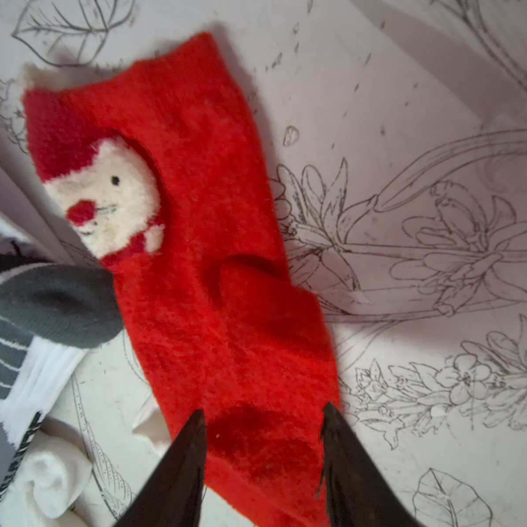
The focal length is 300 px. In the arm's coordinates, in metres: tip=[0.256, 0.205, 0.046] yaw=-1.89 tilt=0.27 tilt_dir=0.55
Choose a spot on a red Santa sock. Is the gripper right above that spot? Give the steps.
Red Santa sock: at (229, 332)
Where the gripper would land: (279, 368)
Gap right in the image ≈ -0.021 m
Gap up in the image ≈ 0.015 m
Image right, in the arm's axes = (cos(yaw), sin(yaw)) = (cos(-1.89), sin(-1.89)) = (-0.314, -0.949)
Image up, in the arm's axes = (-sin(yaw), cos(yaw)) = (0.949, -0.314)
Move = gap right · image right + gap up · image up = -0.021 · (-0.314, -0.949) + 0.015 · (0.949, -0.314) = (0.021, 0.015) m
Target = tip + move = (0.256, 0.205) + (0.021, 0.015) = (0.277, 0.220) m
Length of the move = √(0.021² + 0.015²) = 0.026 m
Lined up (within 0.02 m)? 0.026 ≥ 0.02, so no
